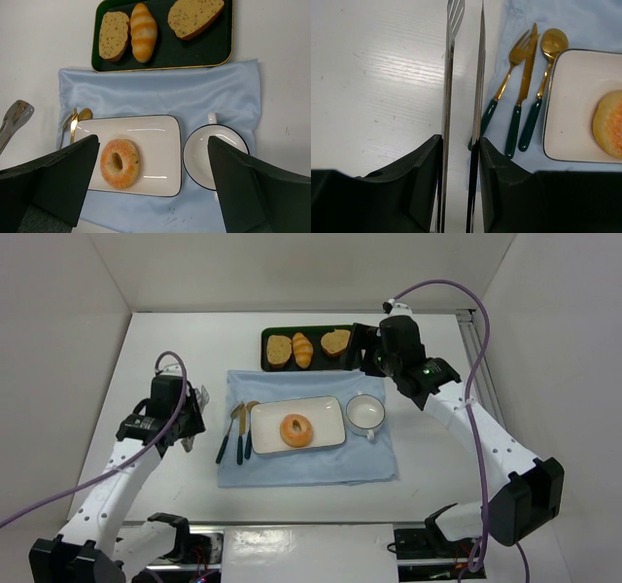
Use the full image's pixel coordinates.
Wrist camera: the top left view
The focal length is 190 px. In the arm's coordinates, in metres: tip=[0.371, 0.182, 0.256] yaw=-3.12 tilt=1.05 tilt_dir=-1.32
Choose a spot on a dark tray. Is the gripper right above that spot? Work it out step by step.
Dark tray: pixel (165, 56)
Going straight down, the gripper lands at: (198, 140)
Gap right in the image ≈ -0.069 m
Gap up in the image ≈ 0.178 m
Image right, in the arm's axes = (cos(yaw), sin(yaw)) = (cos(-3.12), sin(-3.12)) = (-1.000, -0.022)
Image up, in the arm's axes = (-sin(yaw), cos(yaw)) = (0.022, -1.000)
Move = gap right × image right + gap up × image up = -0.069 × (-1.000, -0.022) + 0.178 × (0.022, -1.000) = (0.073, -0.176) m
Goal = tip + move = (0.371, 0.182) + (0.073, -0.176) = (0.444, 0.006) m
Distance to move = √(0.073² + (-0.176)²) = 0.191 m
Lined up (within 0.02 m)? 0.191 ≥ 0.02, so no
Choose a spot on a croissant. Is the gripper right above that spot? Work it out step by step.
Croissant: pixel (143, 31)
Going straight down, the gripper lands at: (198, 140)
Gap right in the image ≈ -0.103 m
Gap up in the image ≈ 0.220 m
Image right, in the arm's axes = (cos(yaw), sin(yaw)) = (cos(-3.12), sin(-3.12)) = (-1.000, -0.022)
Image up, in the arm's axes = (-sin(yaw), cos(yaw)) = (0.022, -1.000)
Move = gap right × image right + gap up × image up = -0.103 × (-1.000, -0.022) + 0.220 × (0.022, -1.000) = (0.108, -0.218) m
Goal = tip + move = (0.371, 0.182) + (0.108, -0.218) = (0.479, -0.036) m
Distance to move = √(0.108² + (-0.218)²) = 0.243 m
Lined up (within 0.02 m)? 0.243 ≥ 0.02, so no
